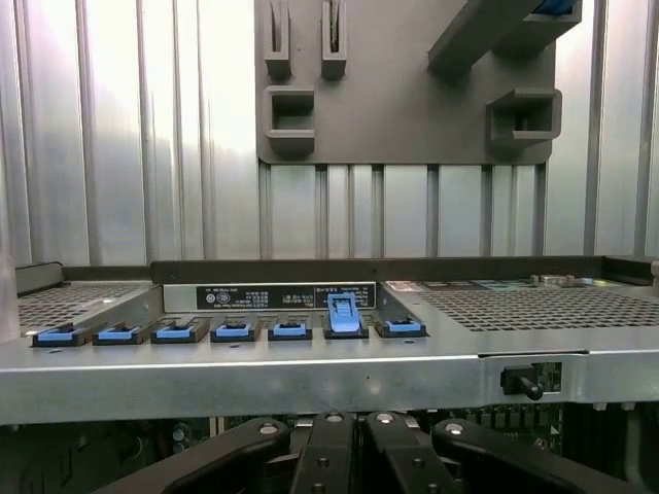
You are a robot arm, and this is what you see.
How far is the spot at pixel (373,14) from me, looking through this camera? approx. 27.6 cm
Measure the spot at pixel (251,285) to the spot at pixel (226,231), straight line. approx. 4.4 cm
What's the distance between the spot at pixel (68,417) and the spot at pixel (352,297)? approx. 10.6 cm
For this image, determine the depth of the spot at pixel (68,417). approx. 12.0 cm
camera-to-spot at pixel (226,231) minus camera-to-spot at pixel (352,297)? approx. 11.6 cm
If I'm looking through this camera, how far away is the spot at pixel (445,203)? approx. 29.3 cm
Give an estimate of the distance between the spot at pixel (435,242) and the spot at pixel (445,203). approx. 2.9 cm
